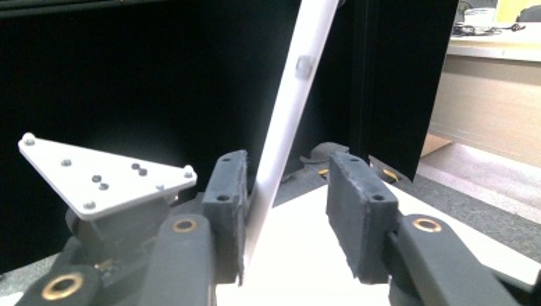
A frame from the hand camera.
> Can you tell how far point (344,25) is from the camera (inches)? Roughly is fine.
The distance between the lens and point (344,25) is 59 in.
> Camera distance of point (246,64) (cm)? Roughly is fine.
Along the camera's viewing axis, point (246,64) is 130 cm out.
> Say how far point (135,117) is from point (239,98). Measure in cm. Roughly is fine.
Measured point to point, point (135,117) and point (239,98) are 45 cm apart.
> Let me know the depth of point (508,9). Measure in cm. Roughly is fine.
Along the camera's viewing axis, point (508,9) is 377 cm out.
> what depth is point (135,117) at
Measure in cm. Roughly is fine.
The z-distance from the camera to point (135,117) is 113 cm.
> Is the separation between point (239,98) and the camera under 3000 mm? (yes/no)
Yes
